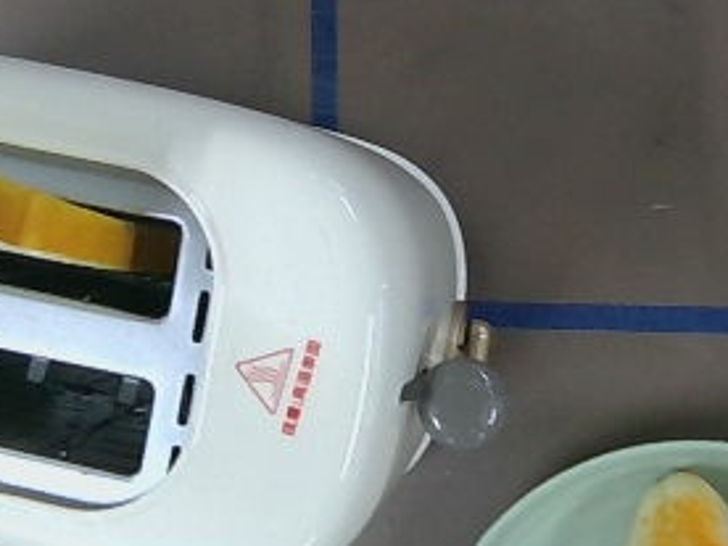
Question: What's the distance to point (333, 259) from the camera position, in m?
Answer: 0.306 metres.

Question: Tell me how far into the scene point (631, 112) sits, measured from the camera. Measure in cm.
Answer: 44.8 centimetres.

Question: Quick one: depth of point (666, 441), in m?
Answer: 0.460 metres.

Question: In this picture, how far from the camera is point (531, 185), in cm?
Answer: 45.7 centimetres.

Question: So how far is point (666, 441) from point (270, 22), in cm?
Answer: 21.8 centimetres.

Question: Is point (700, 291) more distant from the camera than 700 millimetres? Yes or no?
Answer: No.

